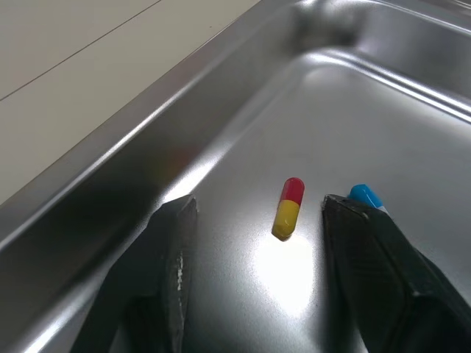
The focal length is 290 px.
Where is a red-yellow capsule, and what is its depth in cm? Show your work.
Pixel: (293, 189)
Opposite edges: (280, 239), (296, 178)
Span in the image = sqrt((296 - 280)^2 + (239 - 178)^2) = 63 px
Real span: about 2.3 cm
Depth = focal length * real span / span in the image = 290 * 2.3 / 63 = 10.6 cm
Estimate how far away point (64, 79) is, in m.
0.15
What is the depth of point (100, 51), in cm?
16.1
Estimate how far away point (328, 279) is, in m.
0.09
